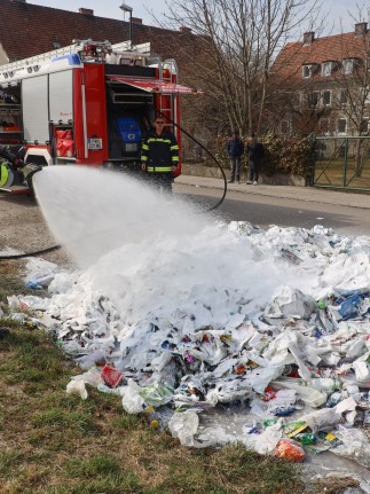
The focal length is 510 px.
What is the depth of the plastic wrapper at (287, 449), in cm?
264.1
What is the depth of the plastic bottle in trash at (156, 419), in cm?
295.7
